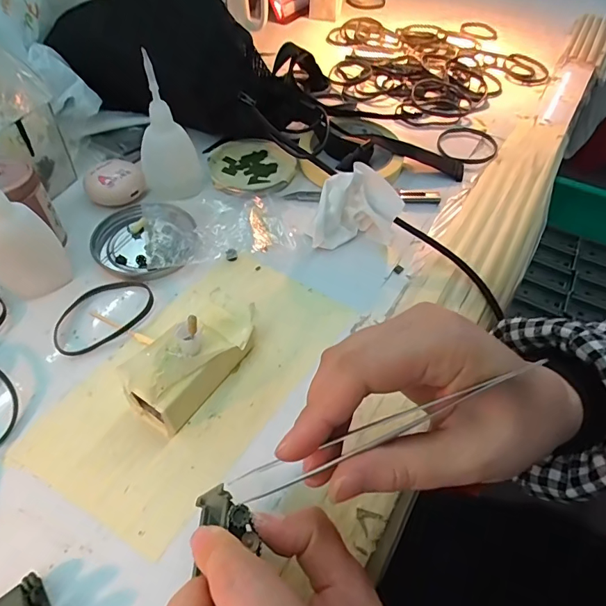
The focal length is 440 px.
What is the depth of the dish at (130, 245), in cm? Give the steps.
Endpoints: (89, 241), (196, 241)
Real span ≈ 8.4 cm
Span in pixels = 196 - 89 = 107 px
Depth = focal length * real span / span in pixels = 440 * 8.4 / 107 = 34.5 cm
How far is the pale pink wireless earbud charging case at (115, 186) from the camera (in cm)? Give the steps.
Endpoints: (83, 183), (145, 183)
Real span ≈ 5.3 cm
Span in pixels = 145 - 83 = 62 px
Depth = focal length * real span / span in pixels = 440 * 5.3 / 62 = 37.6 cm
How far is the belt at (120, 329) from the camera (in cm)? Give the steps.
Endpoints: (52, 342), (150, 289)
Real span ≈ 7.8 cm
Span in pixels = sqrt((150 - 52)^2 + (342 - 289)^2) = 111 px
Depth = focal length * real span / span in pixels = 440 * 7.8 / 111 = 30.9 cm
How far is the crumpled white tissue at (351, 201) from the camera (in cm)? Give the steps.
Endpoints: (318, 205), (404, 205)
Real span ≈ 6.8 cm
Span in pixels = 404 - 318 = 86 px
Depth = focal length * real span / span in pixels = 440 * 6.8 / 86 = 34.8 cm
